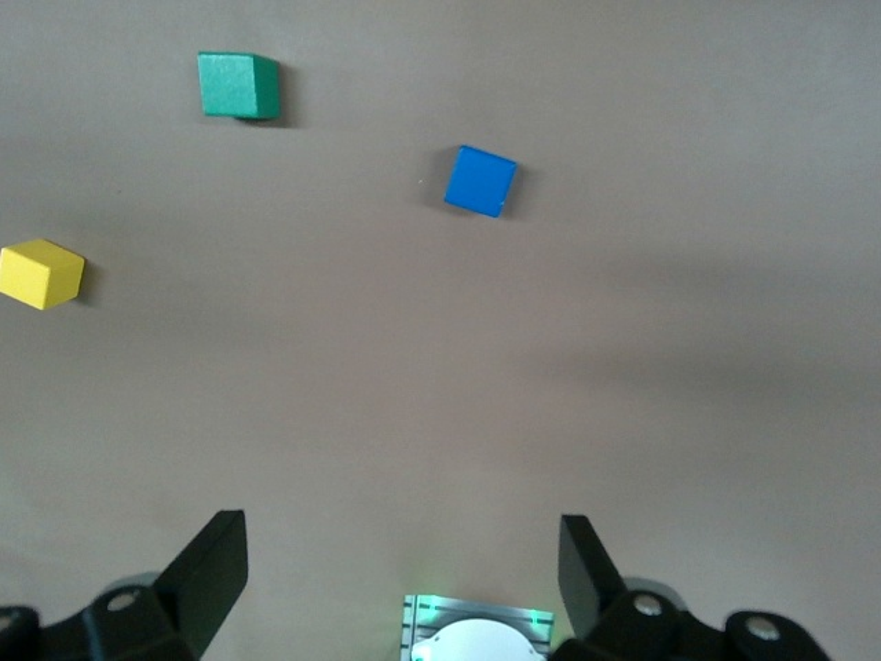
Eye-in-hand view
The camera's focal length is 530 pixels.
If one person said the blue block seen at (x=482, y=178) is left of the green cube seen at (x=237, y=81) and another said the green cube seen at (x=237, y=81) is left of the blue block seen at (x=482, y=178), which claim would be right, the first claim or the second claim?

the second claim

Camera's view: is rightward or leftward the way to push the green cube seen at (x=237, y=81) so it ends up touching the blue block seen at (x=482, y=178)?

rightward

